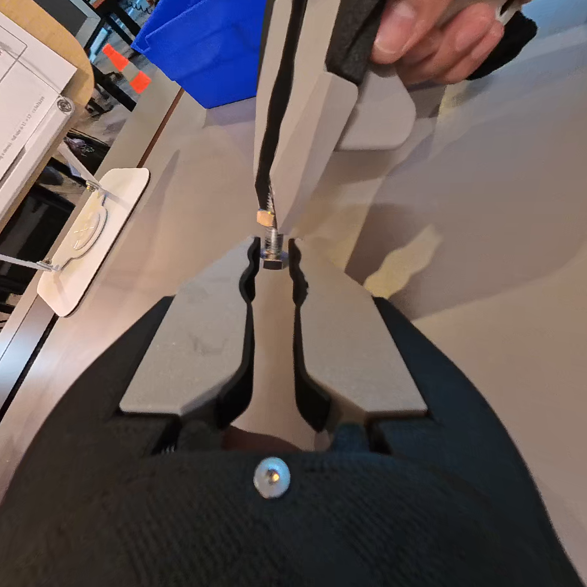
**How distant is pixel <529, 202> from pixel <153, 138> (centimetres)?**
around 48.3 cm

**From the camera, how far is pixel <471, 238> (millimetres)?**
around 165 mm

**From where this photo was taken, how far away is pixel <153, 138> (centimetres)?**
around 43.8 cm

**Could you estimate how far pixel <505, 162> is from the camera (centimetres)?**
around 16.8 cm

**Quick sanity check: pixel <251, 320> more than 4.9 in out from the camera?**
no

